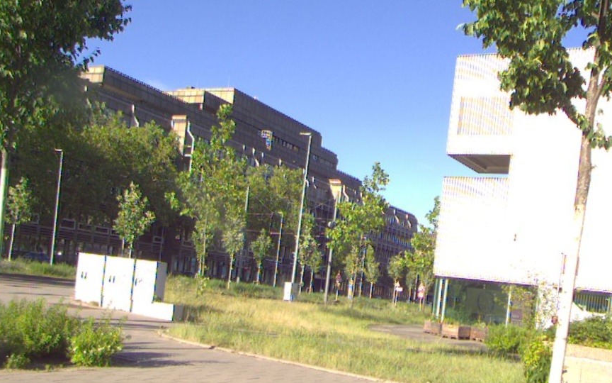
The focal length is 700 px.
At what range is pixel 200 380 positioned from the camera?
847cm

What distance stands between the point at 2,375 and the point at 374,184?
31.1m

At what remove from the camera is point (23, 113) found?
368 inches

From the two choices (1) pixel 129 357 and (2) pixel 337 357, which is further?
(2) pixel 337 357

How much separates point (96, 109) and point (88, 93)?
0.72 feet

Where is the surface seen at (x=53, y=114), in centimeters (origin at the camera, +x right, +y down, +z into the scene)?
(-316, -88, 943)

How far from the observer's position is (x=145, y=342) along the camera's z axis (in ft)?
39.3

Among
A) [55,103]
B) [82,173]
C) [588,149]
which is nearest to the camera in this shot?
[588,149]

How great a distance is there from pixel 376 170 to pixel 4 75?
1190 inches

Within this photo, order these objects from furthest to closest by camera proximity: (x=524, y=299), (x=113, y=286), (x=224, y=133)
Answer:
1. (x=224, y=133)
2. (x=524, y=299)
3. (x=113, y=286)

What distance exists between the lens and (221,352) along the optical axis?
11.6 metres

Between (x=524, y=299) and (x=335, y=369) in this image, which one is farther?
(x=524, y=299)

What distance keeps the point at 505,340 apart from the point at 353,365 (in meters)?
13.8

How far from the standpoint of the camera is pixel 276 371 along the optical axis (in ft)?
32.1

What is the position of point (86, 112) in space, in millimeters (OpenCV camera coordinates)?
(-2900, -963, 9881)

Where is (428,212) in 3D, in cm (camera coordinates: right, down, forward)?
(855, 140, 4814)

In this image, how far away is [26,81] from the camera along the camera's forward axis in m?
9.51

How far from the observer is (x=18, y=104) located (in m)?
9.33

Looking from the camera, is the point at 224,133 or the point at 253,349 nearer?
the point at 253,349

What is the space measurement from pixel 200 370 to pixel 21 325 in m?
2.19

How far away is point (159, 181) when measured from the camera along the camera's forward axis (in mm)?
81659

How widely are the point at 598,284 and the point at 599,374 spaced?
80.3ft

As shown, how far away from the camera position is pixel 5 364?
817 centimetres
